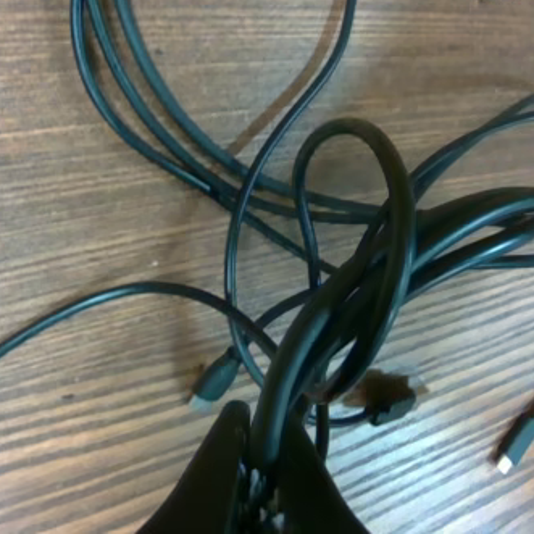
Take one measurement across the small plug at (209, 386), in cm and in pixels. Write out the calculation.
Real size ≈ 2.3 cm
Edges: (193, 407), (236, 355)
Size in the image = sqrt((236 - 193)^2 + (407 - 355)^2) = 67 px
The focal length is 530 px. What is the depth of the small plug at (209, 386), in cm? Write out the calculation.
Depth = focal length * real size / size in the image = 530 * 2.3 / 67 = 18.2 cm
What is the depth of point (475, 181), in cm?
22.2
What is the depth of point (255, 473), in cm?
7.4
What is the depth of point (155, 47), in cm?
15.5
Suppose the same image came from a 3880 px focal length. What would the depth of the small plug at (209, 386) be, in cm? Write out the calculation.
Depth = focal length * real size / size in the image = 3880 * 2.3 / 67 = 133.2 cm
